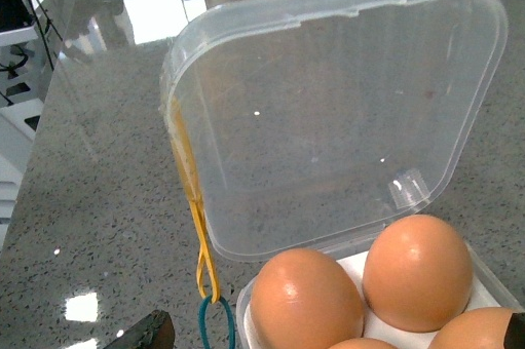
**Question:** How much further along its pointing direction must the tool tip go to reach the level of the top egg located at (418, 263)? (Unit: centimetres) Use a full sentence.
**Answer:** The approach-axis offset between the TCP and the top egg located at (418, 263) is 4.4 cm.

**Question:** What's the left-right separation from the fingertips to the top egg located at (418, 263)? (Unit: centimetres) Use a full sentence.
**Answer:** In the left-right direction, the top egg located at (418, 263) is displaced from the claw by 3.4 cm to the right.

